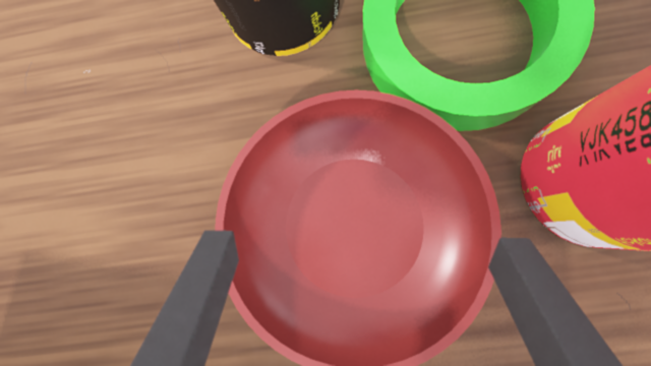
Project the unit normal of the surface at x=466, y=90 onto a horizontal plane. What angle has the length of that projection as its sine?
roughly 0°

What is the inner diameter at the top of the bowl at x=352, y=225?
roughly 12 centimeters

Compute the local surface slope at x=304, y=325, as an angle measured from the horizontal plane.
roughly 43°

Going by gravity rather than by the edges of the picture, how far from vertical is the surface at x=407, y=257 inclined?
roughly 90°

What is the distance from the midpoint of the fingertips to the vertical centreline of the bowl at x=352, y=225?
roughly 1 centimeter

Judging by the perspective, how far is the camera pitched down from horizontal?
roughly 80°

